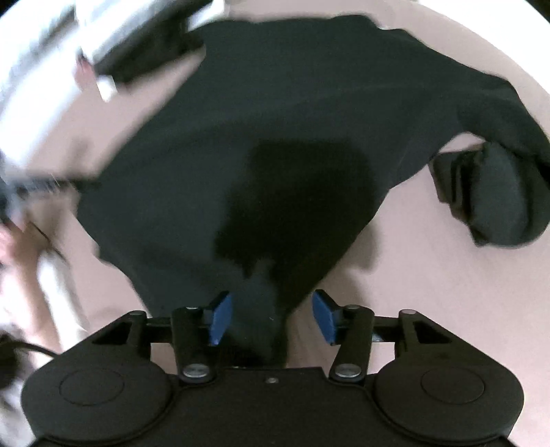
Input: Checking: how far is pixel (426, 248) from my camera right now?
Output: 6.8 in
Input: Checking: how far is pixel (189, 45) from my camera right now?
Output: 14.0 in
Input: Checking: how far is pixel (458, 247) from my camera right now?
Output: 6.4 in
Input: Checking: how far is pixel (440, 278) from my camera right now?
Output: 6.3 in
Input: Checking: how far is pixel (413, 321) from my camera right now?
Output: 3.2 in
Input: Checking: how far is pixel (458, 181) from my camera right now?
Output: 6.7 in
